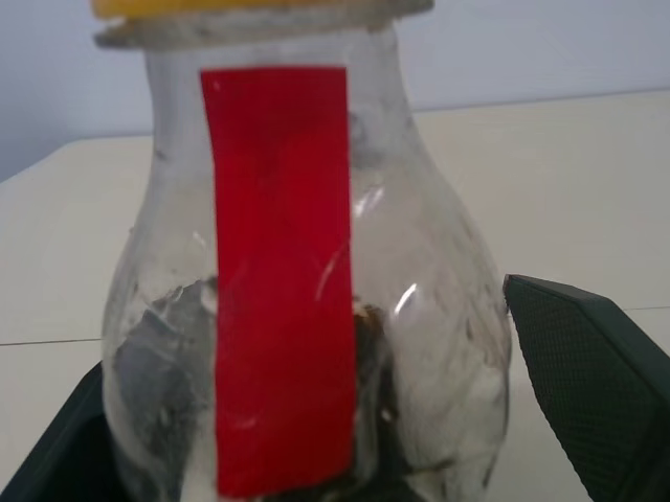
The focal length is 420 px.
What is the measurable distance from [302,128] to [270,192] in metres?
0.010

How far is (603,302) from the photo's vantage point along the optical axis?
0.232 ft

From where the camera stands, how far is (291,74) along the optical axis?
58 mm

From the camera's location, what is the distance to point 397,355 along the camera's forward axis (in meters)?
0.092

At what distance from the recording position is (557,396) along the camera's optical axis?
0.074 m

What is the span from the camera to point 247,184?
5.6 cm

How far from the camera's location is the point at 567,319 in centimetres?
7.2

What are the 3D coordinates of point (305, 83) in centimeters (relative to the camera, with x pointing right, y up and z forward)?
(-0.4, 2.4, 5.8)

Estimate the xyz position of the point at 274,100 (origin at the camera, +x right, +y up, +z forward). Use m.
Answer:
(-0.008, 0.021, 0.057)

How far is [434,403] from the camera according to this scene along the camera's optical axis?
8.0 centimetres

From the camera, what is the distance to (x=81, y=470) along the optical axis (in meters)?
0.062

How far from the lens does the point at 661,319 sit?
17.7 centimetres

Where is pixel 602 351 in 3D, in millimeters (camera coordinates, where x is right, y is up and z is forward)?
(42, -15, 64)
